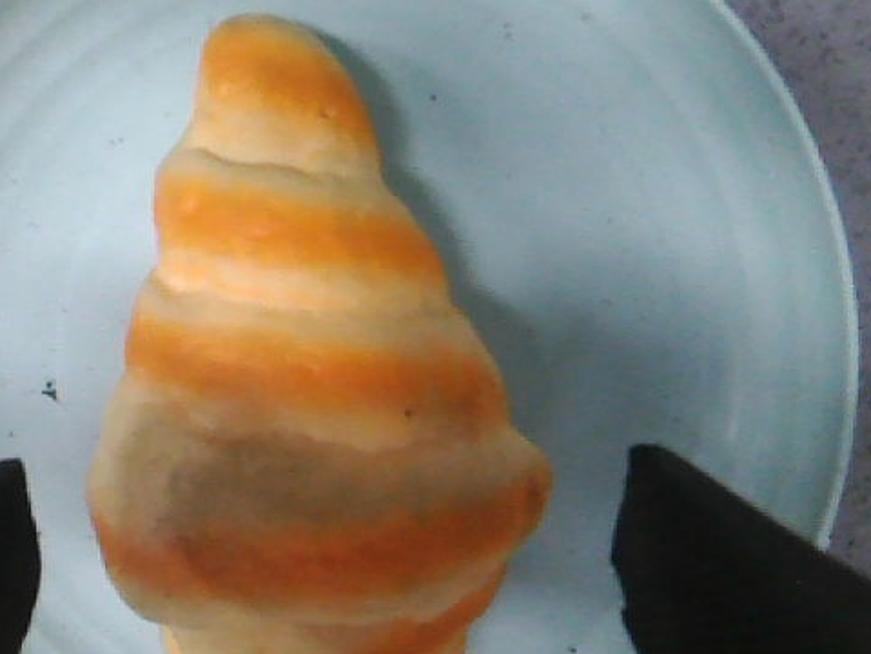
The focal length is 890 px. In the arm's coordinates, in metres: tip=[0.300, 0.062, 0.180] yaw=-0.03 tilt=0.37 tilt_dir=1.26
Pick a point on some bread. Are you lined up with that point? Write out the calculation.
Bread: pixel (318, 487)
Going straight down, the gripper lands at: (323, 473)
Gap right in the picture ≈ -0.001 m
Gap up in the picture ≈ -0.003 m
Picture right, in the arm's axes = (cos(yaw), sin(yaw)) = (cos(-0.03), sin(-0.03)) = (1.000, -0.030)
Picture up, in the arm's axes = (-sin(yaw), cos(yaw)) = (0.030, 1.000)
Move = gap right × picture right + gap up × picture up = -0.001 × (1.000, -0.030) + (-0.003) × (0.030, 1.000) = (-0.001, -0.003) m
Goal = tip + move = (0.300, 0.062) + (-0.001, -0.003) = (0.299, 0.059) m
Distance to move = √((-0.001)² + (-0.003)²) = 0.003 m
Lined up (within 0.02 m)? 0.003 < 0.02, so yes
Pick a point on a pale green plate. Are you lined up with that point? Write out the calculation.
Pale green plate: pixel (605, 160)
Going straight down, the gripper lands at: (323, 473)
Gap right in the picture ≈ 0.067 m
Gap up in the picture ≈ 0.055 m
Picture right, in the arm's axes = (cos(yaw), sin(yaw)) = (cos(-0.03), sin(-0.03)) = (1.000, -0.030)
Picture up, in the arm's axes = (-sin(yaw), cos(yaw)) = (0.030, 1.000)
Move = gap right × picture right + gap up × picture up = 0.067 × (1.000, -0.030) + 0.055 × (0.030, 1.000) = (0.069, 0.053) m
Goal = tip + move = (0.300, 0.062) + (0.069, 0.053) = (0.369, 0.115) m
Distance to move = √(0.069² + 0.053²) = 0.087 m
Lined up (within 0.02 m)? 0.087 ≥ 0.02, so no
